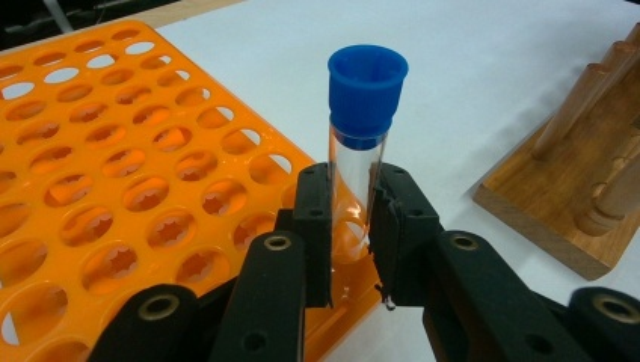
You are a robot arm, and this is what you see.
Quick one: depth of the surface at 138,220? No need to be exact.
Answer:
12 cm
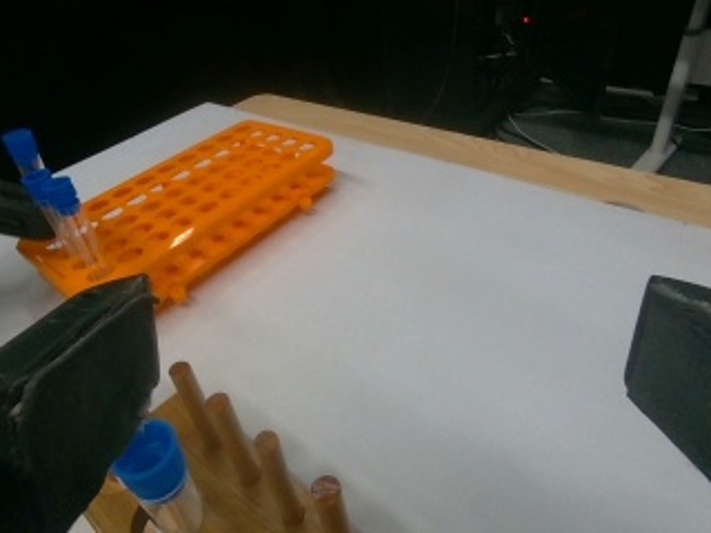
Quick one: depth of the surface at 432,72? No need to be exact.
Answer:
156 cm
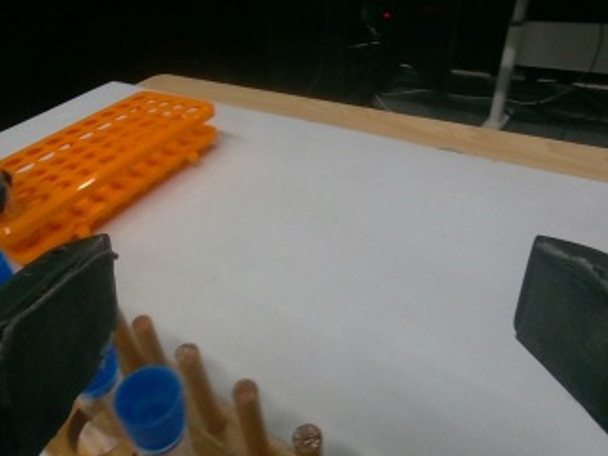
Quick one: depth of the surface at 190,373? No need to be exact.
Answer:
17 cm
